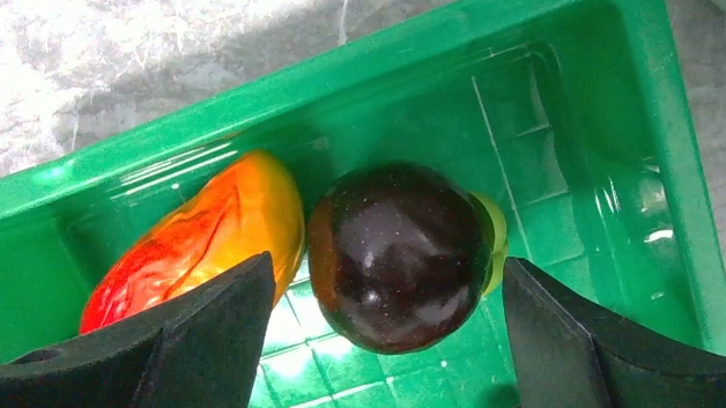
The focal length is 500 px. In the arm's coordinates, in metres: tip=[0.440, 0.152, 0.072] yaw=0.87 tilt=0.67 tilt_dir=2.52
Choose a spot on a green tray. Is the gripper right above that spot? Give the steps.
Green tray: pixel (516, 90)
Going straight down, the gripper lands at: (388, 266)
Gap right in the picture ≈ 0.043 m
Gap up in the picture ≈ 0.052 m
Picture right, in the arm's axes = (cos(yaw), sin(yaw)) = (cos(0.87), sin(0.87)) = (0.645, 0.764)
Picture up, in the arm's axes = (-sin(yaw), cos(yaw)) = (-0.764, 0.645)
Move = gap right * picture right + gap up * picture up = 0.043 * (0.645, 0.764) + 0.052 * (-0.764, 0.645) = (-0.012, 0.066) m
Goal = tip + move = (0.440, 0.152) + (-0.012, 0.066) = (0.428, 0.218) m
Length of the move = sqrt((-0.012)^2 + 0.066^2) = 0.067 m
Lined up (within 0.02 m)? 0.067 >= 0.02, so no
